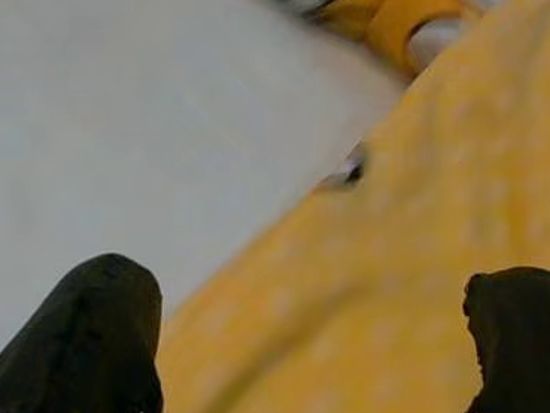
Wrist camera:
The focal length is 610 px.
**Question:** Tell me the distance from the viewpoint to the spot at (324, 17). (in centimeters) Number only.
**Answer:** 48.4

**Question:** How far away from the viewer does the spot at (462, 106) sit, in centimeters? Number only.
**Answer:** 33.1

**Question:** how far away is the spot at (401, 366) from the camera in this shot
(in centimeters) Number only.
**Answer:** 23.8

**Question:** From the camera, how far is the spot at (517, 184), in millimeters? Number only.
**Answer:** 311

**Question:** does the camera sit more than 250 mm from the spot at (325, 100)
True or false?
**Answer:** true

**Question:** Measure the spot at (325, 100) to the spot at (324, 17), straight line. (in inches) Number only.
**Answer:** 4.1

